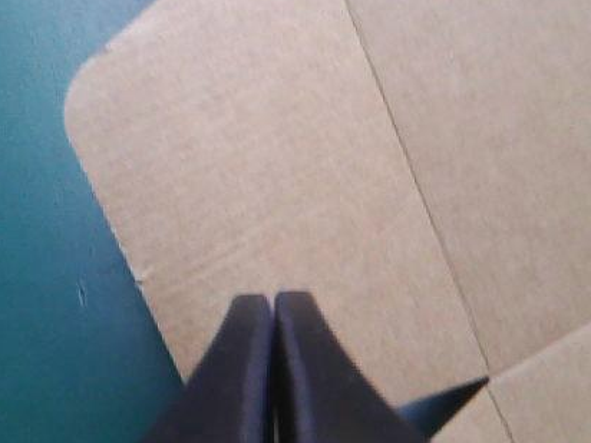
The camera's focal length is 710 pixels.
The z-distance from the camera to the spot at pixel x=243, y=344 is 9.8cm.
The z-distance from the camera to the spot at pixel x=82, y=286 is 27.7cm.
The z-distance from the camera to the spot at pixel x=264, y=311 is 10.9cm.
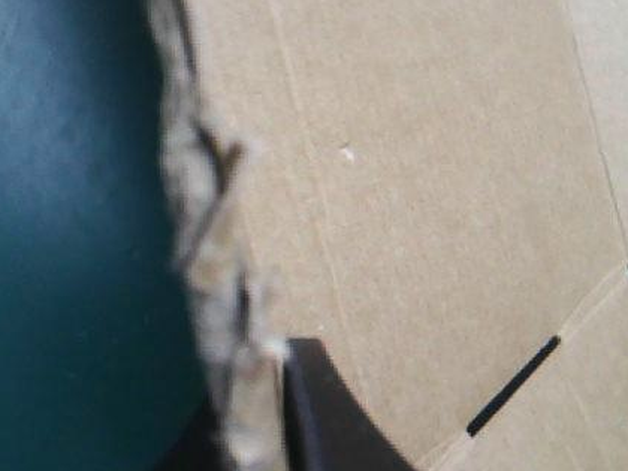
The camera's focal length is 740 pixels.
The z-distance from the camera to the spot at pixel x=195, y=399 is 24.8cm.
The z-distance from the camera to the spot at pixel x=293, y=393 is 9.8cm.
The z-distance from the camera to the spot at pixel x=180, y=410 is 24.6cm.
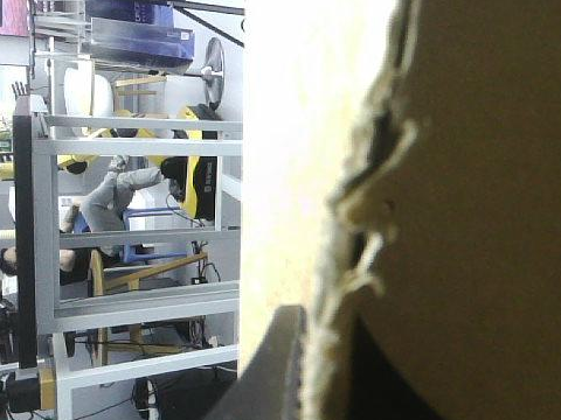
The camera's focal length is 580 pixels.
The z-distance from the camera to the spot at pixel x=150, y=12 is 318.9cm.
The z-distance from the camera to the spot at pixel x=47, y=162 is 225.6cm.
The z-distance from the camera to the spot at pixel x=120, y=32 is 301.1cm.
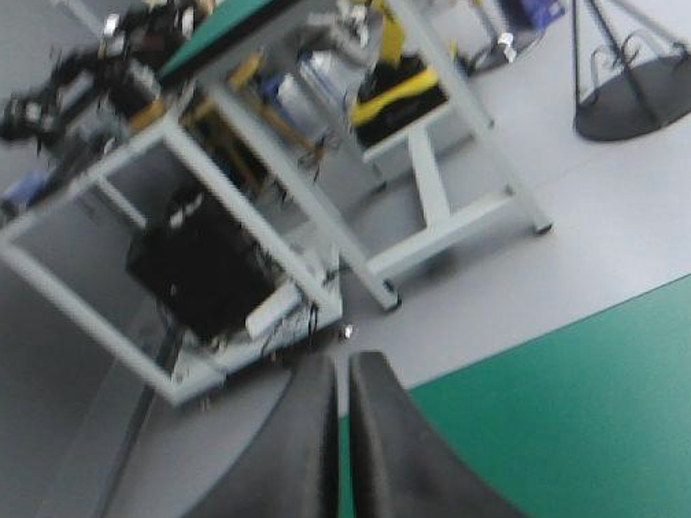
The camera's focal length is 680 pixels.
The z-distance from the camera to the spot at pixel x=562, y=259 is 226.8cm.
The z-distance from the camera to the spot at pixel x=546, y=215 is 248.6cm.
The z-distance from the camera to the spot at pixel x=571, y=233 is 234.5cm.
